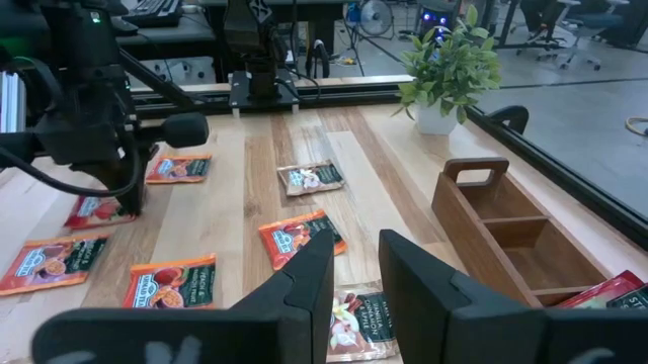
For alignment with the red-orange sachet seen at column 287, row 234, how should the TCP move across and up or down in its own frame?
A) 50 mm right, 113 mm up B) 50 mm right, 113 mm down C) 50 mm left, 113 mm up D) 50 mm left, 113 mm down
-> D
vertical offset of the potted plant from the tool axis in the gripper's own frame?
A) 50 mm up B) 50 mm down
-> A
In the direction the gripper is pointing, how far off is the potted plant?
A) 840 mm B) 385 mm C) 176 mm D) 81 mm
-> B
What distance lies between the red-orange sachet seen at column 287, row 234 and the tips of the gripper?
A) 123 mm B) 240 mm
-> B
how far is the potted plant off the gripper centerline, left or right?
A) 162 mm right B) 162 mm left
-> A
